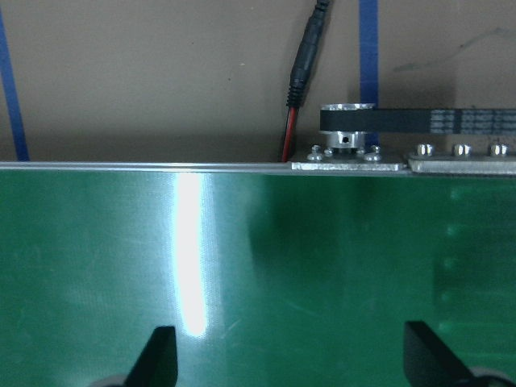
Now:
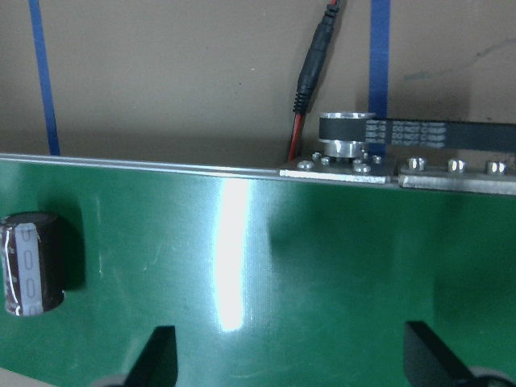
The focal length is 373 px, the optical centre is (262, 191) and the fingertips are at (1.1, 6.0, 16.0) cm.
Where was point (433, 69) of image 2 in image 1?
[420, 61]
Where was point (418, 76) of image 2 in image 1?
[406, 68]
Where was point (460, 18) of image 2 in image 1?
[444, 12]
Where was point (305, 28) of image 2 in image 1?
[295, 22]
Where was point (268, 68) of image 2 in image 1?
[258, 63]
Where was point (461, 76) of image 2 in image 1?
[447, 66]
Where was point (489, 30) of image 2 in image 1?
[471, 22]
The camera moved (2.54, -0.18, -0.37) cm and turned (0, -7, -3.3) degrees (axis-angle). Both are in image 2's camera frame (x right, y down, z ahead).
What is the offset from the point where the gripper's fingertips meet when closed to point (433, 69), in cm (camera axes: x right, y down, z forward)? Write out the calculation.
In image 1: (420, 61)
Lens distortion: small
Corrected for the turn = (420, 61) rotated by (0, 7, 3.3) degrees = (485, 64)
Parallax in x = 485 - 433 = 52 px
Pixels from centre = 485 - 262 = 223 px
Depth = (focal length * move right - pixels from centre * move ahead) / parallax = (373 * 2.54 - 223 * (-0.37)) / 52 = (947.42 - (-82.51)) / 52 = 1029.93 / 52 = 19.8 cm
Right of the camera = (x - centre x) * depth / focal length = (433 - 262) * 19.8 / 373 = 9.1 cm
Down from the camera = (y - centre y) * depth / focal length = (69 - 191) * 19.8 / 373 = -6.5 cm
Offset = (right, down, depth) - fingertips = (9.1, -6.5, 19.8) - (1.1, 6.0, 16.0) = (8.0, -12.5, 3.8) cm
Between the fingers? no
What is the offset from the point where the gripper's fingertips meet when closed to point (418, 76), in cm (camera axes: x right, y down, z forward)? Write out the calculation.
In image 1: (406, 68)
Lens distortion: small
Corrected for the turn = (406, 68) rotated by (0, 7, 3.3) degrees = (469, 71)
Parallax in x = 469 - 418 = 51 px
Pixels from centre = 469 - 262 = 207 px
Depth = (focal length * move right - pixels from centre * move ahead) / parallax = (373 * 2.54 - 207 * (-0.37)) / 51 = (947.42 - (-76.59)) / 51 = 1024.01 / 51 = 20.1 cm
Right of the camera = (x - centre x) * depth / focal length = (418 - 262) * 20.1 / 373 = 8.4 cm
Down from the camera = (y - centre y) * depth / focal length = (76 - 191) * 20.1 / 373 = -6.2 cm
Offset = (right, down, depth) - fingertips = (8.4, -6.2, 20.1) - (1.1, 6.0, 16.0) = (7.3, -12.2, 4.1) cm
Between the fingers? no
